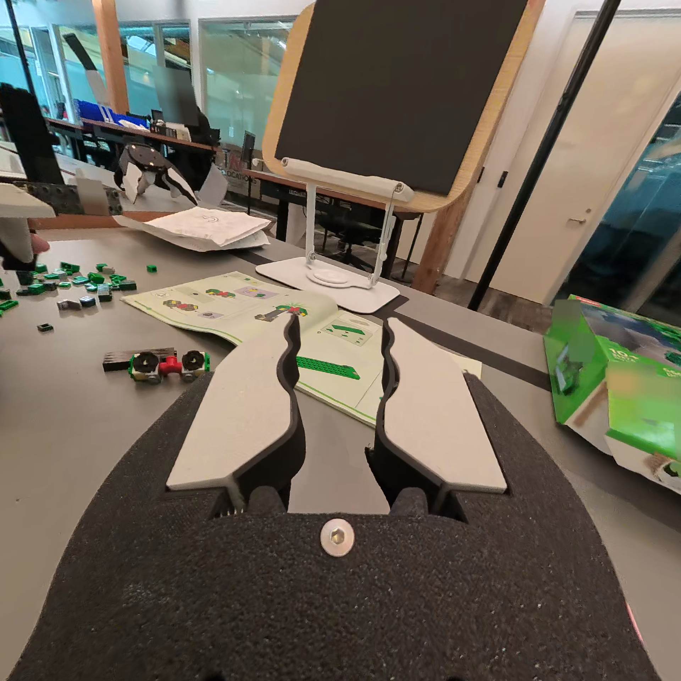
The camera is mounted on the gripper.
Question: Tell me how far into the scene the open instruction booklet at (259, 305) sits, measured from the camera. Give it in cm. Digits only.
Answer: 35.0

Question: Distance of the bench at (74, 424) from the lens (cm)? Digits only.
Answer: 18.2

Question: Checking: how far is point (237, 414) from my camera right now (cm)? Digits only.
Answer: 7.7

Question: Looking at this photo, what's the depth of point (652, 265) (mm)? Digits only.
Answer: 2736

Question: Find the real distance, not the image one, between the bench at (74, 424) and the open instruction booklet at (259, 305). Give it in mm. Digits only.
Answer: 206

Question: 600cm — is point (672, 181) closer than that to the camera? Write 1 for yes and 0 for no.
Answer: 1

